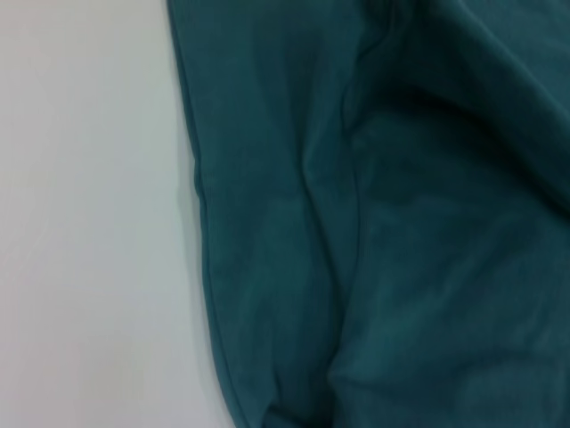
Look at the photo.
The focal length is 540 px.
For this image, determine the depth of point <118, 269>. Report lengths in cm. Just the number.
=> 19.5
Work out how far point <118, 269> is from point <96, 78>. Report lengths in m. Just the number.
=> 0.081
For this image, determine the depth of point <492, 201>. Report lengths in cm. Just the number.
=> 25.2
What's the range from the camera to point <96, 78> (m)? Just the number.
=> 0.222
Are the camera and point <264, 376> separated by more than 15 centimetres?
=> yes
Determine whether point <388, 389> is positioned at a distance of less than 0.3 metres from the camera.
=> yes
